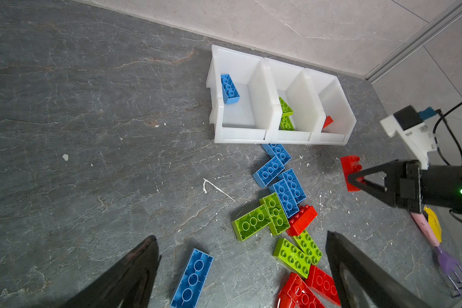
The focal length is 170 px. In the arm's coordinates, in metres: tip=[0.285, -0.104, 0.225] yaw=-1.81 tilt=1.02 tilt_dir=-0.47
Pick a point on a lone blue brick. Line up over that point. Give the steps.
Lone blue brick: pixel (192, 279)
Spot straight below the gripper: (196, 250)
Error right in the image: about 0.000 m
Error up in the image: about -0.032 m
Image right, in the arm's axes = (cos(yaw), sin(yaw)) = (cos(-1.81), sin(-1.81)) = (-0.237, -0.972)
Image up, in the arm's axes = (-sin(yaw), cos(yaw)) = (0.972, -0.237)
Move = error right * image right + error up * image up = 0.000 * (-0.237, -0.972) + (-0.032) * (0.972, -0.237) = (-0.031, 0.008) m
New position = tip + move = (0.285, -0.104) + (-0.031, 0.008) = (0.254, -0.096) m
Distance to move = sqrt((-0.031)^2 + 0.008^2) = 0.032 m
Lined up to begin with (within 0.02 m)? 0.032 >= 0.02, so no
